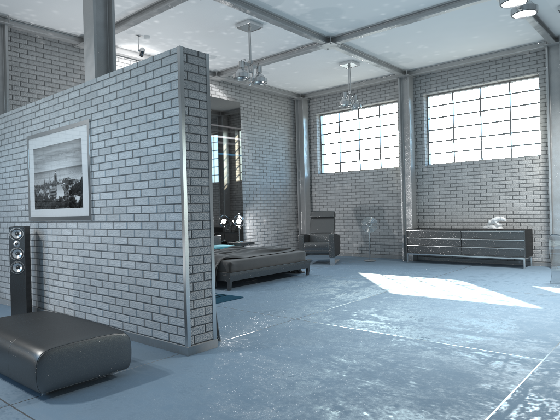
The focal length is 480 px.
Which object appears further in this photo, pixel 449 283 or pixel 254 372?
pixel 449 283

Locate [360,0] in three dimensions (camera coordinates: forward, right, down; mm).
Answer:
(6674, 1103, -2879)

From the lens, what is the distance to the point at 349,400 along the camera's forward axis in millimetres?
2921

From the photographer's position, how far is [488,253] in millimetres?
8912

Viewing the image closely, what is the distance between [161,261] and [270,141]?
302 inches

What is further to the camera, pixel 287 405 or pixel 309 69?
pixel 309 69

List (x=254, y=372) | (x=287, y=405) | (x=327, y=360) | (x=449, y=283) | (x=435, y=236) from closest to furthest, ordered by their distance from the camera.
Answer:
(x=287, y=405), (x=254, y=372), (x=327, y=360), (x=449, y=283), (x=435, y=236)

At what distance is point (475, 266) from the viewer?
358 inches

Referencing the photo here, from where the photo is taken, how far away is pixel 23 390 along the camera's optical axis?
3.24m

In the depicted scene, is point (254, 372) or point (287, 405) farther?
point (254, 372)

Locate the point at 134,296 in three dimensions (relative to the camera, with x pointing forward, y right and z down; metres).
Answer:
(4.40, -1.32, 0.79)

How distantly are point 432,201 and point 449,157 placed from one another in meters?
0.98

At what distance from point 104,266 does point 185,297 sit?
1.27 m

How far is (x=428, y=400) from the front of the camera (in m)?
2.90

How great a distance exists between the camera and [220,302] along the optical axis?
612cm

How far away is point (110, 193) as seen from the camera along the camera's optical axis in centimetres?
464

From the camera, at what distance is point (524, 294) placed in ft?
20.2

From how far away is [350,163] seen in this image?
11.6m

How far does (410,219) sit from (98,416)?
8327 millimetres

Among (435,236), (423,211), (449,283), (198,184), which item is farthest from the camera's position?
(423,211)

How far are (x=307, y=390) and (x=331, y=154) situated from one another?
9322 millimetres

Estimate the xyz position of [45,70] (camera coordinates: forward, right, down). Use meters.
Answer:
(7.53, -3.64, -2.16)

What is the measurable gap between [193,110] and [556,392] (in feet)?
10.7
